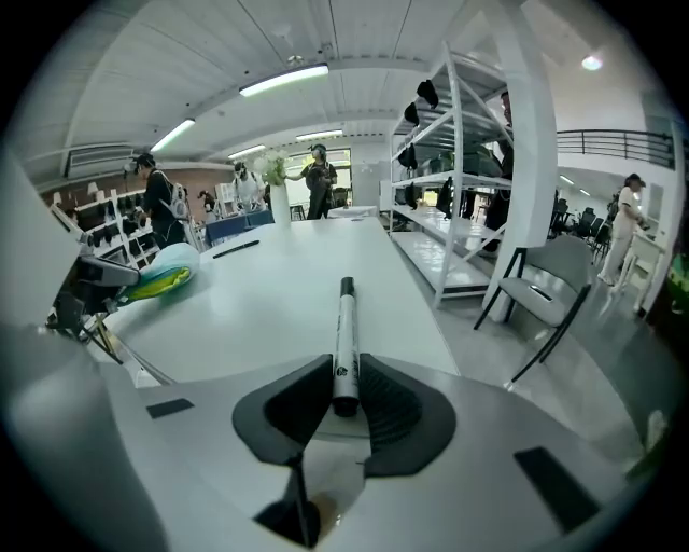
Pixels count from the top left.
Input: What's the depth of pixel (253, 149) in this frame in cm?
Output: roughly 347.6 cm
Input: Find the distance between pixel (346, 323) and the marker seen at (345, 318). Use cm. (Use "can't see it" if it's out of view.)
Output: roughly 0.7 cm
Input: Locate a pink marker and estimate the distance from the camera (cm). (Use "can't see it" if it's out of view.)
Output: can't see it
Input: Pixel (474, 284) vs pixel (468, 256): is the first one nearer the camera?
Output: nope
